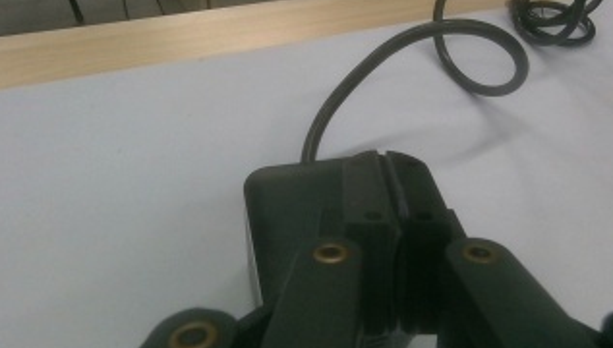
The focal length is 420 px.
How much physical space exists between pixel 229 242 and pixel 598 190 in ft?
0.693

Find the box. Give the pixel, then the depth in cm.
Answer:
[298, 198], 14.3 cm

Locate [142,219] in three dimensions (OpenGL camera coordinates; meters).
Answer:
(-0.077, -0.021, -0.204)

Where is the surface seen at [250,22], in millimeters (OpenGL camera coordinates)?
(-48, 131, -361)

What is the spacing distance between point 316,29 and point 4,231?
0.865 ft

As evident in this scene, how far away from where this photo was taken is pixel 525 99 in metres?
0.285

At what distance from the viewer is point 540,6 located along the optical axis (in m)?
0.372

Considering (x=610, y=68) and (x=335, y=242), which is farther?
(x=610, y=68)

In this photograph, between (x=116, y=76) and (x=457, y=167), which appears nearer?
(x=457, y=167)

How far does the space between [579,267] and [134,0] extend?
148.4cm

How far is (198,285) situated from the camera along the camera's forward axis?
7.27 inches

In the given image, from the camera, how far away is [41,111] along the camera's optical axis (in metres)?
0.246

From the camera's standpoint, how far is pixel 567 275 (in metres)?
0.196

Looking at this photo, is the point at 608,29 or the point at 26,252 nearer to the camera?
the point at 26,252

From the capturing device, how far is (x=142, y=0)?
4.538ft

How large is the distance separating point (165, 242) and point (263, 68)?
14.0 cm

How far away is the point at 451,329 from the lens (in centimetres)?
7.1

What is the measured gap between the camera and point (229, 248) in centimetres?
19.7
